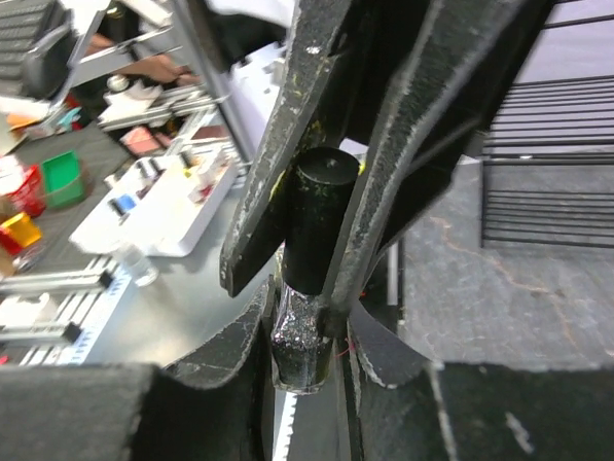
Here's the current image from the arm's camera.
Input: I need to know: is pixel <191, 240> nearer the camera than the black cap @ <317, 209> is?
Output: No
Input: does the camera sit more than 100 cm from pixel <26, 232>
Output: Yes
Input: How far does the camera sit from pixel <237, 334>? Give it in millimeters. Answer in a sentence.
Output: The range from the camera to pixel <237, 334> is 94 mm.
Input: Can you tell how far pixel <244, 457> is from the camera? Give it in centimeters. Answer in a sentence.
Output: The depth of pixel <244, 457> is 6.2 cm.
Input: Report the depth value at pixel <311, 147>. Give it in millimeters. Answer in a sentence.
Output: The estimated depth of pixel <311, 147> from the camera is 94 mm.
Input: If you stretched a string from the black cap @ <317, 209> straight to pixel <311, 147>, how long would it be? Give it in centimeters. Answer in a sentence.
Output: The segment joining the black cap @ <317, 209> and pixel <311, 147> has a length of 1.5 cm.
